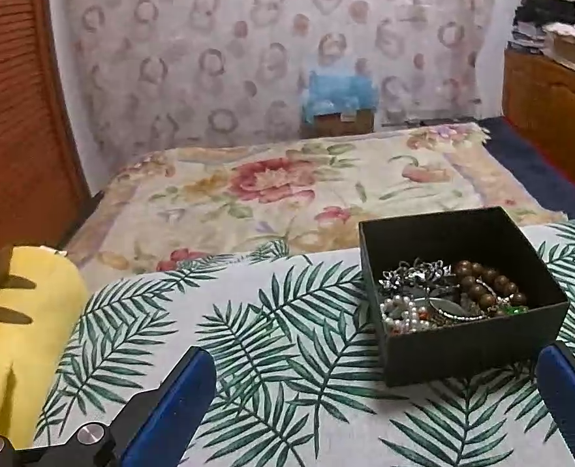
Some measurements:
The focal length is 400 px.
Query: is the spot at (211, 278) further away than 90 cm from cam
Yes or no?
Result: No
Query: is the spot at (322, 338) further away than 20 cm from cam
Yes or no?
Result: Yes
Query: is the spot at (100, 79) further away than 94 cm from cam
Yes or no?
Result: Yes
